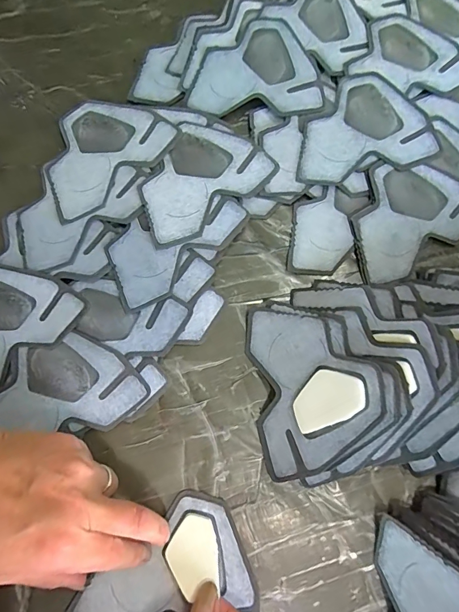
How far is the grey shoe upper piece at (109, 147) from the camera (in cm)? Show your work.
Edges: (60, 217), (171, 124)
Physical size: about 13.0 cm
Apparent size = sqrt((171 - 60)^2 + (217 - 124)^2) = 145 px
Focal length: about 360 px
Distance = focal length * physical size / apparent size = 360 * 13.0 / 145 = 32.3 cm
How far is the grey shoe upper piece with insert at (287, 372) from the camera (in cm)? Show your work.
Edges: (303, 312), (303, 476)
Physical size: about 12.1 cm
Apparent size = 476 - 312 = 164 px
Distance = focal length * physical size / apparent size = 360 * 12.1 / 164 = 26.6 cm
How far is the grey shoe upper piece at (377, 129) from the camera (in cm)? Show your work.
Edges: (302, 147), (438, 146)
Physical size: about 12.5 cm
Apparent size = sqrt((438 - 302)^2 + (147 - 146)^2) = 136 px
Distance = focal length * physical size / apparent size = 360 * 12.5 / 136 = 33.1 cm
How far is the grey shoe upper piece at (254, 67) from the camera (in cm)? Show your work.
Edges: (187, 96), (323, 96)
Physical size: about 12.8 cm
Apparent size = 323 - 187 = 136 px
Distance = focal length * physical size / apparent size = 360 * 12.8 / 136 = 33.9 cm
